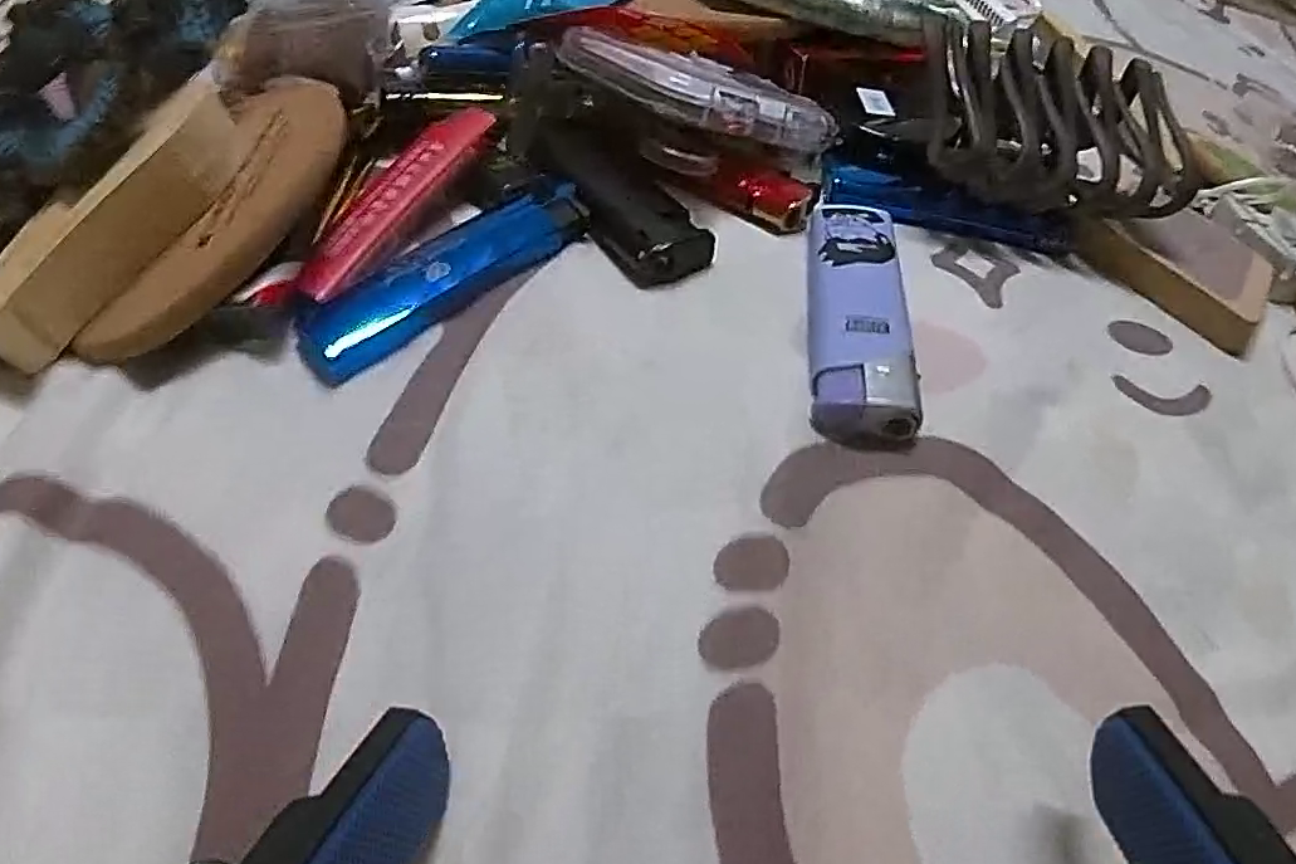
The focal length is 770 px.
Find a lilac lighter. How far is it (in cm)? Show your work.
Location: (859, 318)
Opposite edges: (807, 327), (910, 322)
Size in the image = sqrt((910 - 807)^2 + (327 - 322)^2) = 103 px
True size: about 2.4 cm
Depth = focal length * true size / size in the image = 770 * 2.4 / 103 = 17.9 cm
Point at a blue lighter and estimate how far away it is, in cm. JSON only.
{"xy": [430, 288], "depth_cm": 16.1}
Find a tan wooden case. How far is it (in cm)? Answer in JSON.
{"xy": [167, 223], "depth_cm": 13.7}
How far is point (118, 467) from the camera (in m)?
0.12
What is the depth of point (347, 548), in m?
0.13
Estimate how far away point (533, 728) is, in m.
0.11
